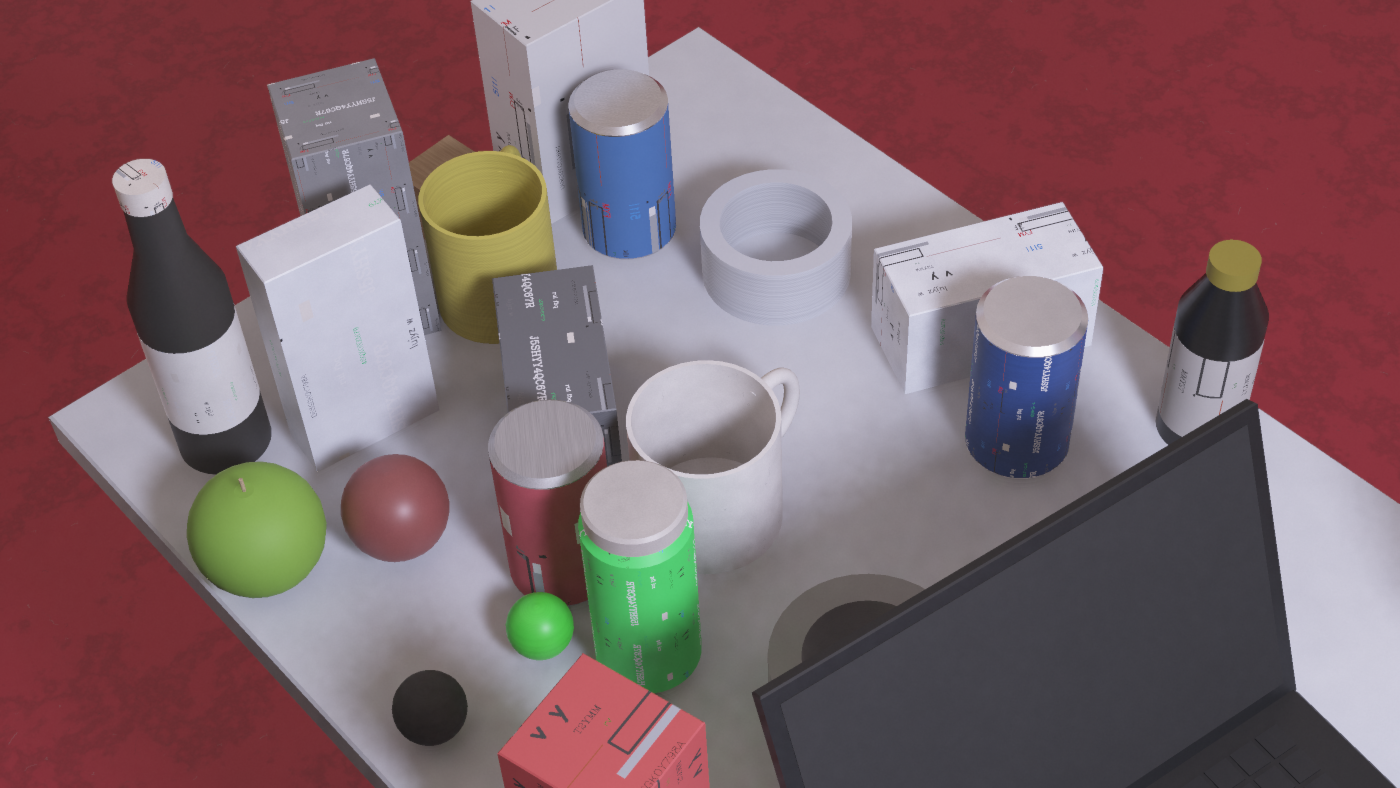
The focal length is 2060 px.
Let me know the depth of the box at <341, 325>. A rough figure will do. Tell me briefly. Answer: Maybe 1.2 meters.
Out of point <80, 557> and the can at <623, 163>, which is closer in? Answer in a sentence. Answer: The closer one is the can at <623, 163>.
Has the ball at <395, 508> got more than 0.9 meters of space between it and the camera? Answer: Yes
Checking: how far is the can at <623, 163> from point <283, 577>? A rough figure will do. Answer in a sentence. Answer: That's roughly 0.4 meters.
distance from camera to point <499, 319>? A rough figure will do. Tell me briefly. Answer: Estimated at 1.3 meters.
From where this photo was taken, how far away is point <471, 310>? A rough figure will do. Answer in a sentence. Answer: I'd estimate 1.4 meters.
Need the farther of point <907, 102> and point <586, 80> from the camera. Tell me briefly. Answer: Probably point <907, 102>.
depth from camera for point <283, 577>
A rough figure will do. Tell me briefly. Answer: Somewhere near 1.2 meters.
